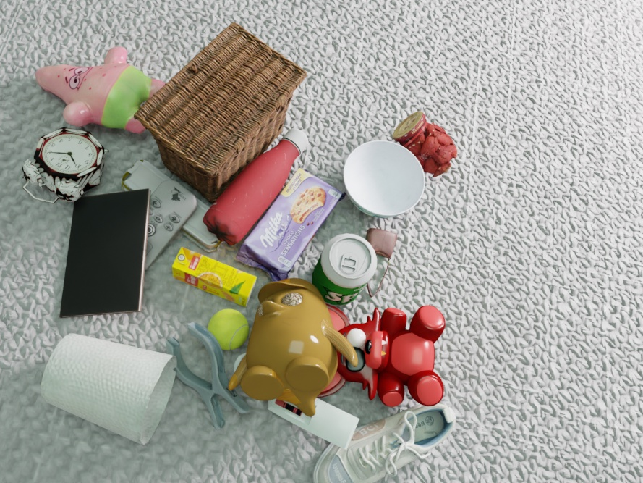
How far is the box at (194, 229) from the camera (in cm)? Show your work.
Opposite edges: (125, 172), (220, 242)
Physical span ~ 20.3 cm
Apparent span = sqrt((220 - 125)**2 + (242 - 172)**2) = 118 px
Focal length ~ 660 px
Distance = focal length * physical span / apparent span = 660 * 20.3 / 118 = 113.5 cm
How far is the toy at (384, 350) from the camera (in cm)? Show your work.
Opposite edges: (337, 378), (441, 378)
Physical span ~ 16.5 cm
Apparent span = 441 - 337 = 104 px
Distance = focal length * physical span / apparent span = 660 * 16.5 / 104 = 104.7 cm
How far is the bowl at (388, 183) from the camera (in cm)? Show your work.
Opposite edges: (343, 178), (425, 178)
Physical span ~ 14.6 cm
Apparent span = 425 - 343 = 82 px
Distance = focal length * physical span / apparent span = 660 * 14.6 / 82 = 117.5 cm
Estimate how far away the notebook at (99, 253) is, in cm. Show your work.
Opposite edges: (111, 192), (100, 314)
Physical span ~ 19.9 cm
Apparent span = sqrt((111 - 100)**2 + (314 - 192)**2) = 122 px
Distance = focal length * physical span / apparent span = 660 * 19.9 / 122 = 107.7 cm
